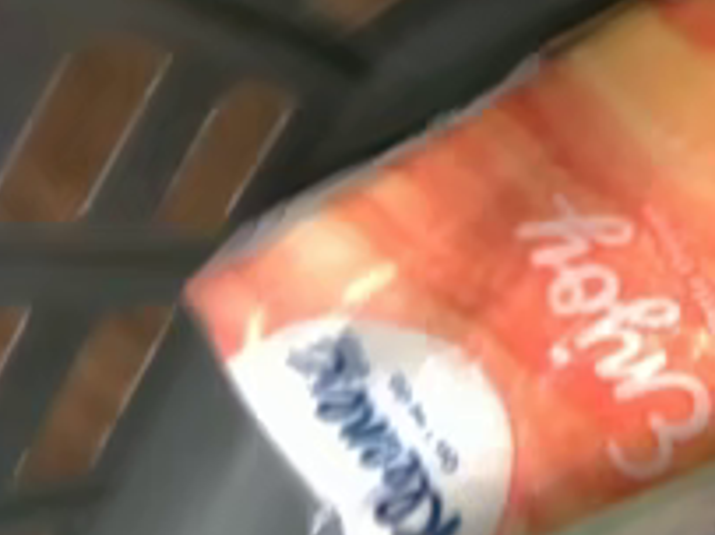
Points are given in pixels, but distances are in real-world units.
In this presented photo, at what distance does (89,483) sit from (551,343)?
0.069 m

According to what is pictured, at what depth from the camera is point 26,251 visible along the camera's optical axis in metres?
0.126

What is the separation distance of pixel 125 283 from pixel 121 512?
0.134 ft

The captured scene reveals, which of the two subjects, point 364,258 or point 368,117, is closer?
point 364,258

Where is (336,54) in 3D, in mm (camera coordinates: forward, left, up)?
(142, 2, 25)

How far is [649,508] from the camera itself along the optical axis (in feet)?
0.394

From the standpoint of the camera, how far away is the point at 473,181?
0.407 ft

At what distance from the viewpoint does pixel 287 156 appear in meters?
0.149

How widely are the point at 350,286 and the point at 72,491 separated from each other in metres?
0.052

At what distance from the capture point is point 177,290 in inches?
5.89

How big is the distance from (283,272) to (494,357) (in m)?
0.026

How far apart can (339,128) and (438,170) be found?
0.030 meters

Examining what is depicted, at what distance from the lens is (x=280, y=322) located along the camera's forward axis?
0.135 meters

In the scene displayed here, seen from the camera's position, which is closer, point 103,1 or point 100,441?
point 103,1

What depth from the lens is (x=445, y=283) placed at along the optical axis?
12.7 cm

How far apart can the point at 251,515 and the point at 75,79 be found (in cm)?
7.4

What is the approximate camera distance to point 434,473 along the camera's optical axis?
5.11 inches

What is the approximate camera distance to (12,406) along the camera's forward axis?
0.140 meters

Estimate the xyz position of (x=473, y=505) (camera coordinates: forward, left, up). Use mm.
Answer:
(128, -13, -27)

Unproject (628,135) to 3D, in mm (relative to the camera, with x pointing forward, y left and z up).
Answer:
(115, -28, 14)

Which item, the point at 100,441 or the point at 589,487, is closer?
the point at 589,487
